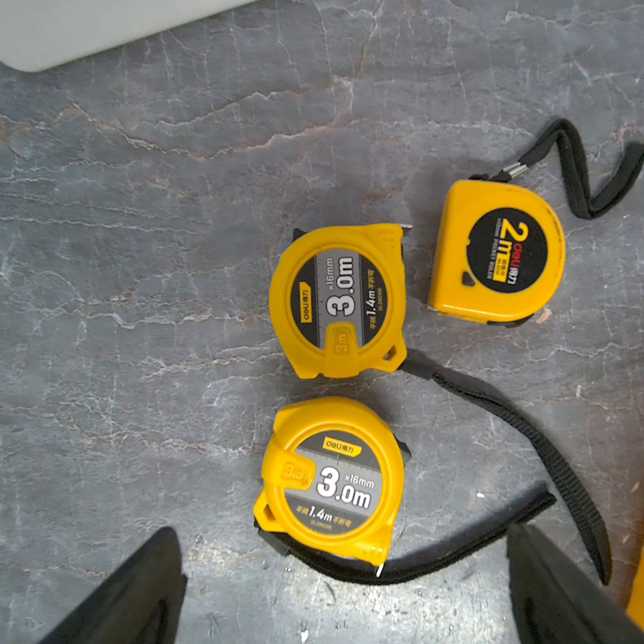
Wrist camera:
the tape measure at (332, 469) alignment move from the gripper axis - Left 0.3 cm, down 3.0 cm.
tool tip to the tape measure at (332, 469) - 6.3 cm.
